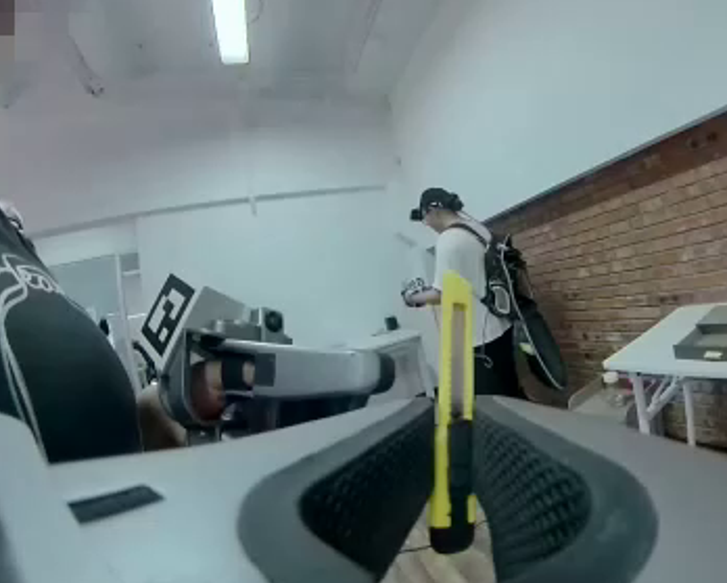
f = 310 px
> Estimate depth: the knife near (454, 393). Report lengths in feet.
0.4 feet.
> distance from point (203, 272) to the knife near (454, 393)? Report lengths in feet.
9.2 feet.
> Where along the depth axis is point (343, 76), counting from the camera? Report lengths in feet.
8.1 feet.
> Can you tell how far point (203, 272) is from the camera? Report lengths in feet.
8.5 feet.
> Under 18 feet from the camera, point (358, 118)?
Yes.
